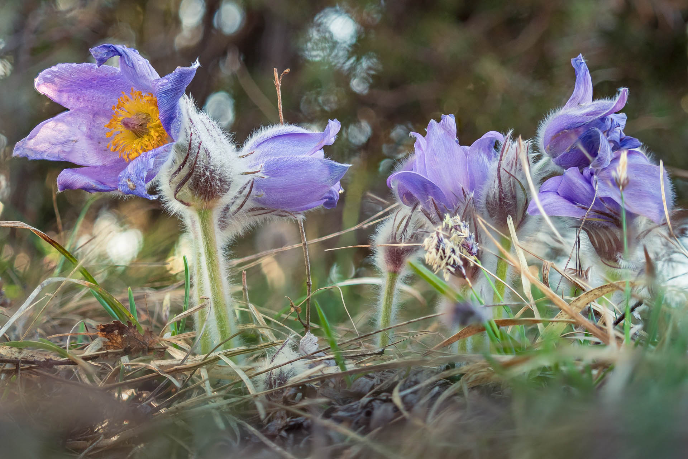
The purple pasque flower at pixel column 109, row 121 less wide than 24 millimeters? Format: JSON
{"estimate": false}

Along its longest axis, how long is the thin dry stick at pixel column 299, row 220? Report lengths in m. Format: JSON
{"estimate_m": 0.101}

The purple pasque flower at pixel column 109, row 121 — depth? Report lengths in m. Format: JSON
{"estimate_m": 0.257}

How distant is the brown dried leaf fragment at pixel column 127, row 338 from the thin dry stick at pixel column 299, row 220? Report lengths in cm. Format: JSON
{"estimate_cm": 7.5}

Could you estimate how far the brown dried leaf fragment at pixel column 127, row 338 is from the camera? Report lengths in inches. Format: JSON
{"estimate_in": 9.0}

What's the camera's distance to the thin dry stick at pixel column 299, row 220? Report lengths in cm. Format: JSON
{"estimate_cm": 26.2}

